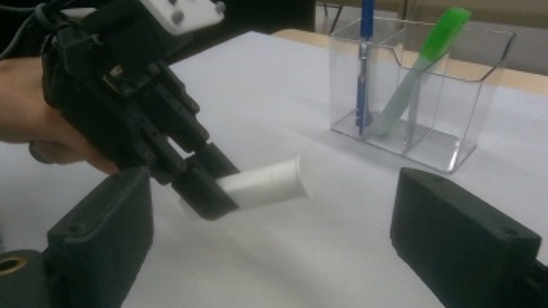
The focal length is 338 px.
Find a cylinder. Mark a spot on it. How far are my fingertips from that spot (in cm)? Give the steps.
Where the fingertips would meet: pixel (268, 182), depth ≈ 11.2 cm
Cylinder: pixel (265, 184), depth ≈ 20.6 cm
Ahead = object depth − fingertip depth = 20.6 − 11.2 = 9.4 cm
Right of the fingertips ≈ 0.6 cm
Down from the fingertips ≈ 0.7 cm
Total distance = √(ahead² + right² + down²) = √(9.4² + 0.6² + 0.7²) = 9.4 cm
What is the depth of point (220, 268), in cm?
24.5
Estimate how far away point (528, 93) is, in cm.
36.0
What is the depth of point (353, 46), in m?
0.288
